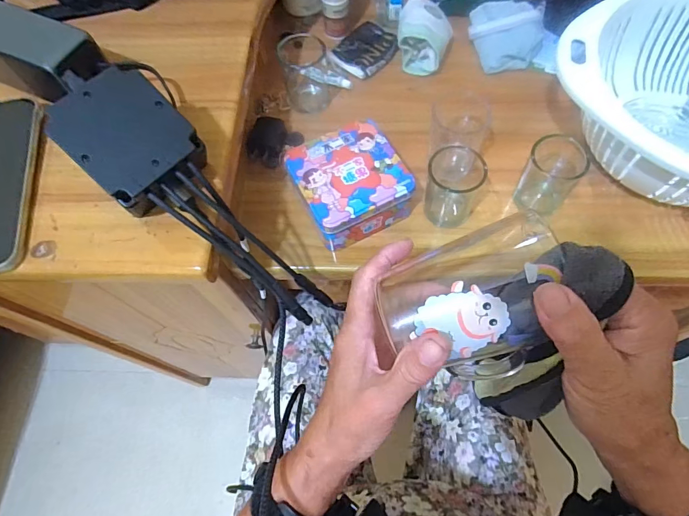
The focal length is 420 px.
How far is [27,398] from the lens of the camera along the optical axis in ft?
3.469

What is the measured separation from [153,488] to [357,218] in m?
1.007

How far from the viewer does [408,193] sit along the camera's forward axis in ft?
1.296

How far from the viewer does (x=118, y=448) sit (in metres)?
1.053

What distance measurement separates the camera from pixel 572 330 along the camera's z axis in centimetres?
21.0

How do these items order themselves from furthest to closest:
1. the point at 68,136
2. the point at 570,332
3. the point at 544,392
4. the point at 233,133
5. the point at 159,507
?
the point at 159,507 → the point at 233,133 → the point at 68,136 → the point at 544,392 → the point at 570,332

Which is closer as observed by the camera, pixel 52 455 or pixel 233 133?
pixel 233 133

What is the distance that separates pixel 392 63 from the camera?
0.529 m

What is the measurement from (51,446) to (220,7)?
1082mm

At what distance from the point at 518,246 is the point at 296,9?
47.9cm

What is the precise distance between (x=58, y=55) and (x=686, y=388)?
1.411 m

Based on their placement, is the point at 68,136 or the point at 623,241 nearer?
the point at 68,136

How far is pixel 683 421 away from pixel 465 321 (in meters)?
1.195

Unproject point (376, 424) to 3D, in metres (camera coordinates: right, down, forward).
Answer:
(0.020, 0.101, 0.249)

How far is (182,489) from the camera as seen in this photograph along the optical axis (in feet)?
3.411

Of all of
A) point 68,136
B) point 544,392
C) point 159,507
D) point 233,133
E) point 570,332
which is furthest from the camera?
point 159,507

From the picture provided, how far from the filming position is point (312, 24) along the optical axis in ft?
1.913

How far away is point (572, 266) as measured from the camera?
0.709ft

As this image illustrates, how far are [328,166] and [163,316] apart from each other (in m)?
0.311

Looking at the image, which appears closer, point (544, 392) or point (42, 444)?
point (544, 392)

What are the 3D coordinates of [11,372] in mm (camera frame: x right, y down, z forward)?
(-788, 273, 1029)

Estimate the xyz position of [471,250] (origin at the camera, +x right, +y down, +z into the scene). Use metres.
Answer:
(0.086, -0.005, 0.277)

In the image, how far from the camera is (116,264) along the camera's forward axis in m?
0.327
